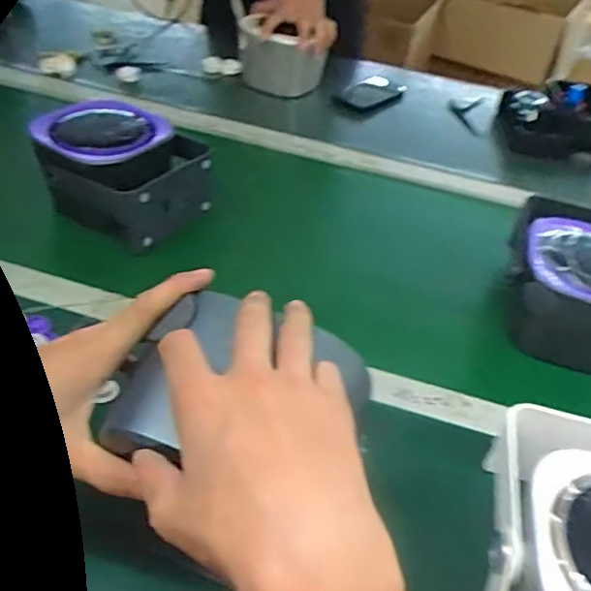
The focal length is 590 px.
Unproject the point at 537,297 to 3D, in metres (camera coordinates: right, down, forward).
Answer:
(0.239, 0.002, 0.588)

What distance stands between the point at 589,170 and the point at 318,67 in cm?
48.8

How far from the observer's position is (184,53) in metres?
1.123

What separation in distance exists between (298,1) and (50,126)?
52.8cm

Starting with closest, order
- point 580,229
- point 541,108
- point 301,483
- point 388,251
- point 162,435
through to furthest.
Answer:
point 301,483
point 162,435
point 580,229
point 388,251
point 541,108

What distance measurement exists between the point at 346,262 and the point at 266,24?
479 millimetres

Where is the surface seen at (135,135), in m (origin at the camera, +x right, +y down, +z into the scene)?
(-0.190, -0.190, 0.705)

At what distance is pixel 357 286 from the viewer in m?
0.777

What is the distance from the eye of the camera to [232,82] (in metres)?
1.077

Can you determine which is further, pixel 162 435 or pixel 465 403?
pixel 465 403

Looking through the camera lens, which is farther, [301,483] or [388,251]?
[388,251]

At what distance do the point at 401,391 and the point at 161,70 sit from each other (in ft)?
2.581

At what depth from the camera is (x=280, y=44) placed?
1.008 metres

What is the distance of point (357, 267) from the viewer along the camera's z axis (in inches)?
31.40

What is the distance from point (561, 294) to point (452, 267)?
0.610 feet

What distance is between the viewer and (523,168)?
3.304ft

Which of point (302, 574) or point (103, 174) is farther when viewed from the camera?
point (103, 174)

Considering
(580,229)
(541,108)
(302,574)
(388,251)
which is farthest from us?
(541,108)

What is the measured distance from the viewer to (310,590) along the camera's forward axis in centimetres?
19.4

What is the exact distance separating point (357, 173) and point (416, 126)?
0.659 feet

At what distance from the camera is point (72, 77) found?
0.993 metres

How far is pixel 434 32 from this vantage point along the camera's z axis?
6.068ft

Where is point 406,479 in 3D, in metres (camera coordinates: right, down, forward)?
(0.098, 0.162, 0.525)
